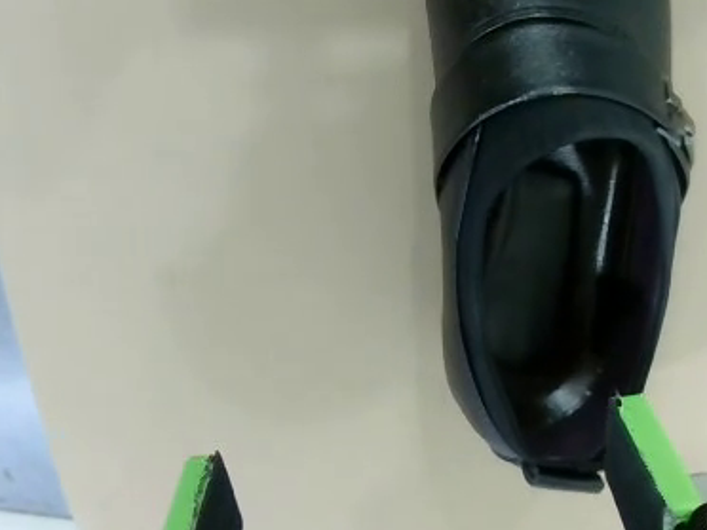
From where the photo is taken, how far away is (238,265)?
0.29m

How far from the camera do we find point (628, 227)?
8.43 inches

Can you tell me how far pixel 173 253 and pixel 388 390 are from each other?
0.11 metres

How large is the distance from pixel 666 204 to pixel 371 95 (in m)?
0.12

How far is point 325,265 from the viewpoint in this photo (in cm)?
28.6

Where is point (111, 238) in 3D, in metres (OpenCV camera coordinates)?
(-0.104, -0.012, 0.284)

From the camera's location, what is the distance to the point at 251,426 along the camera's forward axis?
319 mm

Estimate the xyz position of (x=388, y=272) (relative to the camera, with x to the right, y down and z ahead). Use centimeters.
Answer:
(1.5, 0.3, 28.6)

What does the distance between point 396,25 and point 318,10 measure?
0.097 ft

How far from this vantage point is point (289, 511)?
33.9 centimetres

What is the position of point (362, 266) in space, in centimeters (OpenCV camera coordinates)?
(0.4, 0.1, 28.6)

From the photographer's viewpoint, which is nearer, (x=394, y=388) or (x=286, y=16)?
(x=286, y=16)

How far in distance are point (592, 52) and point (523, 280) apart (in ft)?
0.33

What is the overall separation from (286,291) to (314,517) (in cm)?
12.9

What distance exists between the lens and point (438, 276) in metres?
0.29

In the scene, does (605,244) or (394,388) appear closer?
(605,244)

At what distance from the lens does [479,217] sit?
0.18 meters

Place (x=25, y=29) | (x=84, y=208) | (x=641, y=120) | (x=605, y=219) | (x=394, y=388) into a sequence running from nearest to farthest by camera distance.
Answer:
(x=641, y=120), (x=605, y=219), (x=25, y=29), (x=84, y=208), (x=394, y=388)

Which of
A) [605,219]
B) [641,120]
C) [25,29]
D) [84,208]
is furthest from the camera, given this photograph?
[84,208]

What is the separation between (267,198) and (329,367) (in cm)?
8.2

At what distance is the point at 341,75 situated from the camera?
0.26 meters

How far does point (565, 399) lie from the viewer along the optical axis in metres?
0.24
